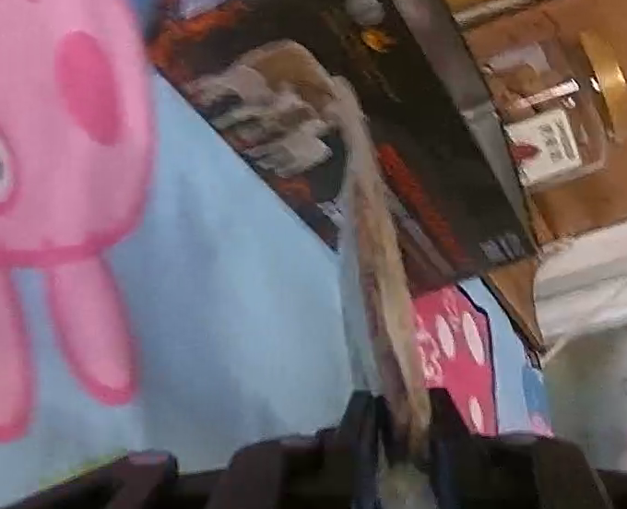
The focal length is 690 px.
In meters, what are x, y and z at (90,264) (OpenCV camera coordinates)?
(-0.058, 0.003, 0.171)

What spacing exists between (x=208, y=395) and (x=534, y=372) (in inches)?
20.56

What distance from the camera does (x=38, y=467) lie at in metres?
0.14

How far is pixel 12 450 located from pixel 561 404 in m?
0.73

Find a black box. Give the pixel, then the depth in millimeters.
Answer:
(338, 57), 223 millimeters

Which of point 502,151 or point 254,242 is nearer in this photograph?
point 254,242

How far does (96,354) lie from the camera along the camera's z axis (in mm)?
164

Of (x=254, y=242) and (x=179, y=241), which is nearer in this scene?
(x=179, y=241)

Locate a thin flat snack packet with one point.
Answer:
(378, 278)

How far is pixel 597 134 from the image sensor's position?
47.1 centimetres

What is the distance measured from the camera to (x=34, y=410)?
5.52 inches

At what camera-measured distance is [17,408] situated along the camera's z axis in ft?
0.45

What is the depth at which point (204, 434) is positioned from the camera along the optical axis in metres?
0.19

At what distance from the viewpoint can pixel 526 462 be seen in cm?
9.7

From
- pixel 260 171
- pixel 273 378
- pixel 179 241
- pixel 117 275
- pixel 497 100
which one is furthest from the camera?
pixel 497 100

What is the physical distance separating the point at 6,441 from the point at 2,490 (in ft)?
0.04

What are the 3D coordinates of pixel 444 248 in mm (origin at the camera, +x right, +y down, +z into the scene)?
(61, -3, 314)

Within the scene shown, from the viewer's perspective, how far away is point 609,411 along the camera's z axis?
71.8 centimetres

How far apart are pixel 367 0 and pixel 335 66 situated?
2.8cm
